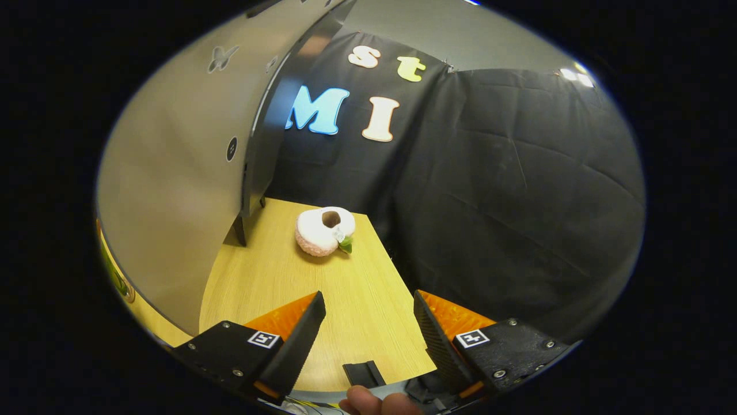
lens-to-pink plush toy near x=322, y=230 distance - 18.1 inches.
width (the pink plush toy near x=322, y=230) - 6.5 inches.
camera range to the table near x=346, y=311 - 13.8 inches.
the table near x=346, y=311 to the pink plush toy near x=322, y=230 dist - 9.2 inches.
